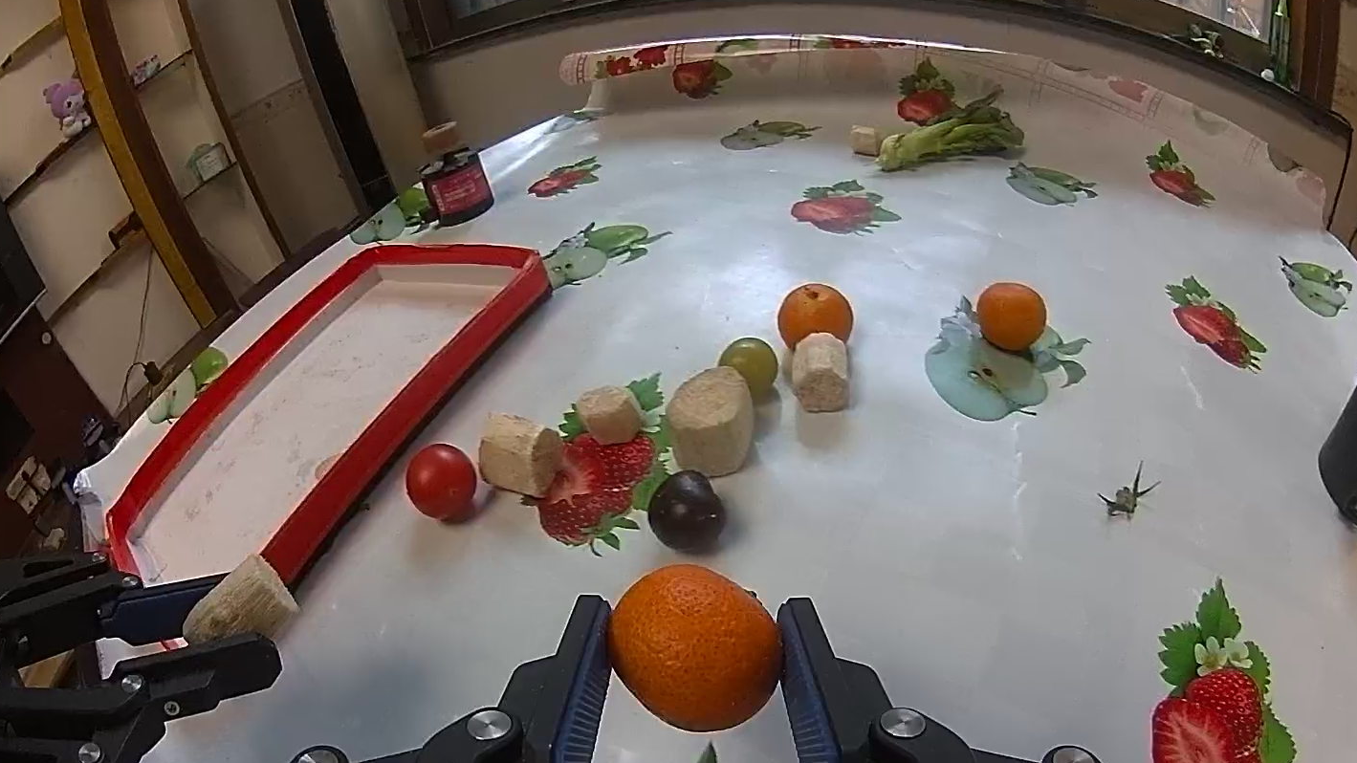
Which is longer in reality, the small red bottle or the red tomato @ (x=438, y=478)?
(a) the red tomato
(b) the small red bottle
b

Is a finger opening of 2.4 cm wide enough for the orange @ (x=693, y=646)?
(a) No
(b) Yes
a

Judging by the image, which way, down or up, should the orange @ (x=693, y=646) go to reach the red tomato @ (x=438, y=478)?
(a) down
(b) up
b

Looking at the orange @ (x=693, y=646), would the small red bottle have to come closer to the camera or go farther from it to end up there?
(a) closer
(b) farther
a

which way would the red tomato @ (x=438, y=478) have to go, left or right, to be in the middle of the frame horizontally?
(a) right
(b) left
a

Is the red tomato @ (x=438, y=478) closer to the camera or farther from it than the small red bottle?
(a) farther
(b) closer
b

